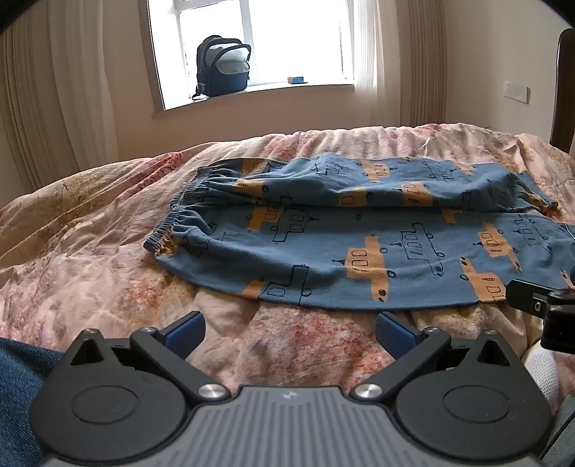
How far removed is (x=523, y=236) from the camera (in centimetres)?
25.6

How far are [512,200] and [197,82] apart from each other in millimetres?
1891

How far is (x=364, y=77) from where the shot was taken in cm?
142.8

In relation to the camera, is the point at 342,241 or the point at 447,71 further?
the point at 447,71

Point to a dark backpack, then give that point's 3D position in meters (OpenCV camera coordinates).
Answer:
(223, 66), at (-0.436, -1.135, 1.384)

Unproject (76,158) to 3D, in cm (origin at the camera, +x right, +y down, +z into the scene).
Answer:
(-156.2, -64.3, 140.1)

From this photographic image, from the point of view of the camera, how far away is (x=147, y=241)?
285 mm

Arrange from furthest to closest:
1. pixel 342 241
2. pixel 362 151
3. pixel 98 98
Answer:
pixel 98 98, pixel 362 151, pixel 342 241

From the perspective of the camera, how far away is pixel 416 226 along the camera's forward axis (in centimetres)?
29.6

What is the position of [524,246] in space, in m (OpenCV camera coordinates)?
(0.285, -0.001, 0.241)

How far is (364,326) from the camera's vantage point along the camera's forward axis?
0.20 metres

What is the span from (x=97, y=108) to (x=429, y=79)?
2.11m

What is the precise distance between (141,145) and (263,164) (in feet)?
5.23

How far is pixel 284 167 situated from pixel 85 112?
1698mm

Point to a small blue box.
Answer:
[297,80]

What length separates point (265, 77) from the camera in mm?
1939

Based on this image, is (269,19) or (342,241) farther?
(269,19)

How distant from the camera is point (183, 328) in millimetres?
108

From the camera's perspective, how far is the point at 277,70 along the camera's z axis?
6.274ft

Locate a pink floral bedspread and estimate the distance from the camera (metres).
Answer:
(90, 252), 0.305 metres
